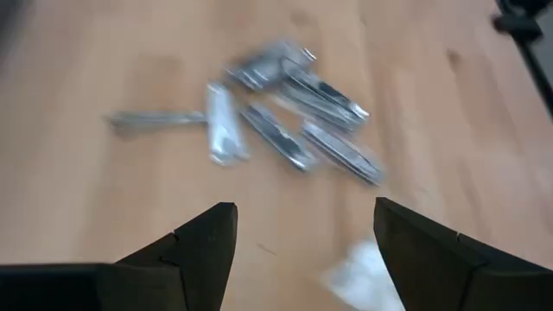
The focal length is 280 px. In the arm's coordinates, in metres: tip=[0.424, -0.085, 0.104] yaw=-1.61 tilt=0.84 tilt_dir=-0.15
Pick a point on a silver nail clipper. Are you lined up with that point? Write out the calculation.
Silver nail clipper: at (289, 143)
Where the gripper would land, going straight down: (276, 253)
Gap right in the image ≈ 0.009 m
Gap up in the image ≈ 0.084 m
Image right, in the arm's axes = (cos(yaw), sin(yaw)) = (cos(-1.61), sin(-1.61)) = (-0.039, -0.999)
Image up, in the arm's axes = (-sin(yaw), cos(yaw)) = (0.999, -0.039)
Move = gap right × image right + gap up × image up = 0.009 × (-0.039, -0.999) + 0.084 × (0.999, -0.039) = (0.084, -0.012) m
New position = tip + move = (0.424, -0.085) + (0.084, -0.012) = (0.508, -0.097) m
Distance to move = √(0.084² + (-0.012)²) = 0.085 m
Lined up (within 0.02 m)? 0.085 ≥ 0.02, so no
